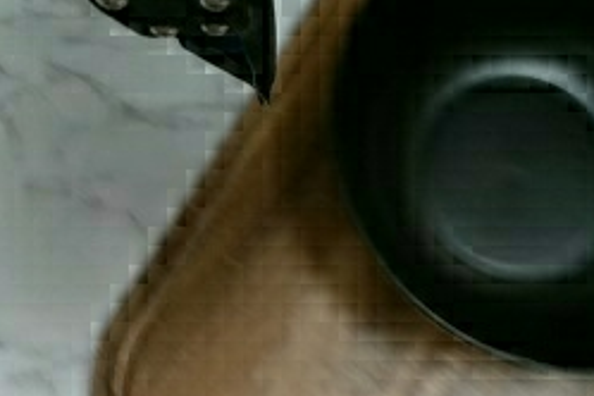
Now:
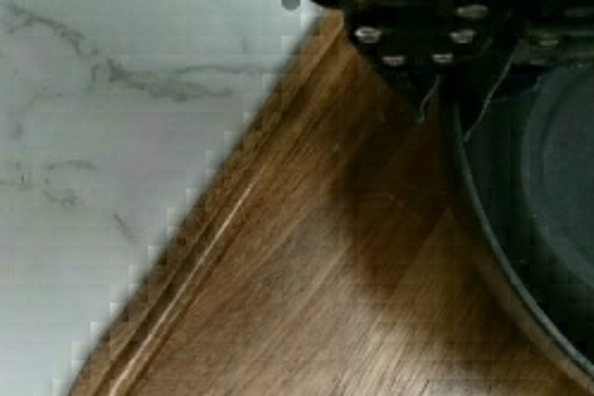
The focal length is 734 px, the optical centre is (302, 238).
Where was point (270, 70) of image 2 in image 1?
[236, 108]
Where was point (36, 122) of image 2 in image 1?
[72, 148]
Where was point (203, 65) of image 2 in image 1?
[192, 101]
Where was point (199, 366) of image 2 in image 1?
[189, 318]
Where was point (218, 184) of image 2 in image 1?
[201, 191]
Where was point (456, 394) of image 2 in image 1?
[372, 335]
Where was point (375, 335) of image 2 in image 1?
[314, 294]
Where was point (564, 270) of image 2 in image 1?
[447, 245]
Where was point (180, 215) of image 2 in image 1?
[174, 212]
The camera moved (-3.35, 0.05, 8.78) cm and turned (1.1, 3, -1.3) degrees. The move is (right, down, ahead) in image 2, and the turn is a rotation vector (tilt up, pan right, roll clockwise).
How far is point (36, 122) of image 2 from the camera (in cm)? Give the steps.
Same point in image 1: (72, 148)
Lens distortion: small
Corrected for the turn = (72, 148) rotated by (-1.1, -3, 1.3) degrees = (32, 155)
Shift in y = 155 - 122 = 33 px
Pixels from centre = 155 - 238 = -83 px
Depth = (focal length · move down - pixels from centre · move ahead) / shift = (734 · 0.05 - (-83) · 8.78) / 33 = (36.7 - (-728.74)) / 33 = 765.44 / 33 = 23.2 cm
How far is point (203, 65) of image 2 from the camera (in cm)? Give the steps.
Same point in image 1: (192, 101)
Lens distortion: small
Corrected for the turn = (192, 101) rotated by (-1.1, -3, 1.3) degrees = (156, 111)
Shift in x = 156 - 203 = -47 px
Pixels from centre = 156 - 302 = -146 px
Depth = (focal length · move right - pixels from centre · move ahead) / shift = (734 · (-3.35) - (-146) · 8.78) / (-47) = (-2458.9 - (-1281.88)) / (-47) = -1177.02 / (-47) = 25.0 cm
